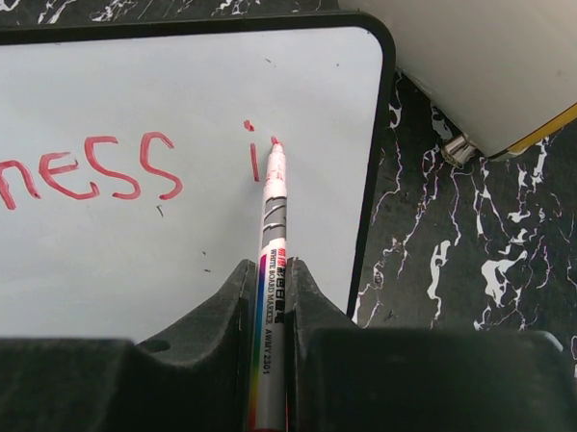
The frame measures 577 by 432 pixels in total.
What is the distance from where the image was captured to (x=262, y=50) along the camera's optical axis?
16.2cm

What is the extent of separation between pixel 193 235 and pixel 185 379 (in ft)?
0.549

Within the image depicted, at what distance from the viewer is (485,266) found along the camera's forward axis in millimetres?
354

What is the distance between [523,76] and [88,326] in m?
0.282

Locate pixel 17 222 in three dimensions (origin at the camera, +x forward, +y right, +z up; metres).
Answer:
(0.188, -0.122, -0.003)

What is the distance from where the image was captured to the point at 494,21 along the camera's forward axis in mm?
221

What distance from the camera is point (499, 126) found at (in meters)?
0.264

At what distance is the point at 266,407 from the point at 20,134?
142mm

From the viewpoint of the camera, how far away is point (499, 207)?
1.213ft

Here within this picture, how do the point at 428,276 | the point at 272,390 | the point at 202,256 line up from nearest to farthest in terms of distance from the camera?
the point at 272,390
the point at 202,256
the point at 428,276

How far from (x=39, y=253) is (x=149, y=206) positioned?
0.196 feet

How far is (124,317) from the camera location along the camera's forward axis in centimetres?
24.0

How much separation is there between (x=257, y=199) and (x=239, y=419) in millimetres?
127

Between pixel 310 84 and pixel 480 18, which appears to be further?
pixel 480 18

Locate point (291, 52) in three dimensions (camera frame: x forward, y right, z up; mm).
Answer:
(165, 1, 64)

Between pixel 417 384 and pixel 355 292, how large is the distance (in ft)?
0.784

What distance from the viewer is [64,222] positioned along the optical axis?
193mm

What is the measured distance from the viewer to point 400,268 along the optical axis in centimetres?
34.2

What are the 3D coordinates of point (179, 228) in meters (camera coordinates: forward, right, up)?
(0.207, -0.054, -0.006)

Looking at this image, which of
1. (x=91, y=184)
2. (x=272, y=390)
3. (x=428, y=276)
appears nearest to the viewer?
(x=272, y=390)

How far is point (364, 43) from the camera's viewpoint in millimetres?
168

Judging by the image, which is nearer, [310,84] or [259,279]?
[259,279]

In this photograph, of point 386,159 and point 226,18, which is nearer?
point 226,18
